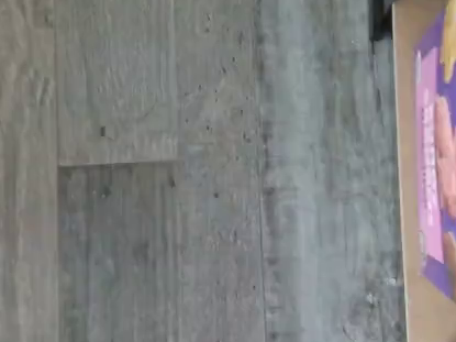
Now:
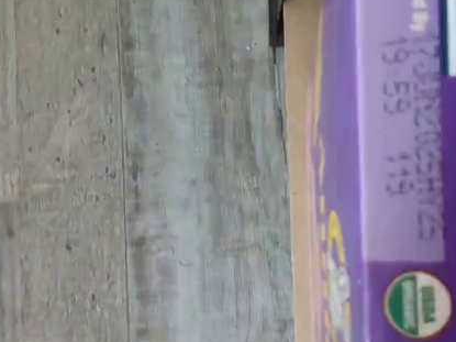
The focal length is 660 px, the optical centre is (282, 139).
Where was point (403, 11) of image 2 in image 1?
out of view
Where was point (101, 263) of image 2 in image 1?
[241, 208]
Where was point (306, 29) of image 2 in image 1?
[410, 21]
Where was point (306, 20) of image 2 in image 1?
[410, 15]
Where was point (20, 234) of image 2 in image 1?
[179, 185]
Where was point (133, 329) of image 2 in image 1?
[265, 258]
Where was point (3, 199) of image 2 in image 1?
[166, 158]
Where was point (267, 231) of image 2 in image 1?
[369, 184]
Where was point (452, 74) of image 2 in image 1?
out of view
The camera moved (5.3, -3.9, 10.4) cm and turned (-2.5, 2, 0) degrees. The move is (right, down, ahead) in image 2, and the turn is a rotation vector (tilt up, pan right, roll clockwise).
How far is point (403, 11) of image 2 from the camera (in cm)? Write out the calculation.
Match in image 1: out of view, so can't triangulate
Depth by eye ~ 10.1 cm
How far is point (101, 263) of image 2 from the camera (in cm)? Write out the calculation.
Match in image 1: (241, 208)
Lens distortion: small
With the camera's turn undone = (241, 208) rotated by (2.5, -2, 0) degrees = (218, 179)
Shift in x = 218 - 101 = 117 px
Pixels from centre = 218 - 282 = -64 px
Depth = (focal length * move right - pixels from centre * move ahead) / shift = (660 * 5.3 - (-64) * 10.4) / 117 = (3498 - (-665.6)) / 117 = 4163.6 / 117 = 35.6 cm
